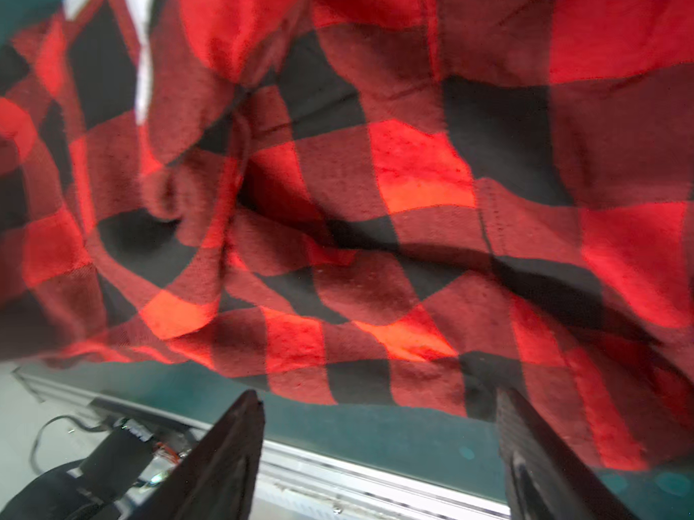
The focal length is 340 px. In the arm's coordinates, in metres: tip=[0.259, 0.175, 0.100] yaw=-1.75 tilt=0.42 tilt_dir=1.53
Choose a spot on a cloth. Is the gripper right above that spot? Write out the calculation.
Cloth: at (374, 162)
Going straight down, the gripper lands at: (431, 253)
Offset right in the image ≈ -0.027 m
Offset up in the image ≈ 0.038 m
Image right, in the arm's axes = (cos(yaw), sin(yaw)) = (cos(-1.75), sin(-1.75)) = (-0.178, -0.984)
Image up, in the arm's axes = (-sin(yaw), cos(yaw)) = (0.984, -0.178)
Move = offset right × image right + offset up × image up = -0.027 × (-0.178, -0.984) + 0.038 × (0.984, -0.178) = (0.042, 0.020) m
Target = tip + move = (0.259, 0.175) + (0.042, 0.020) = (0.301, 0.195) m
Distance to move = √(0.042² + 0.020²) = 0.047 m
Lined up (within 0.02 m)? 0.047 ≥ 0.02, so no
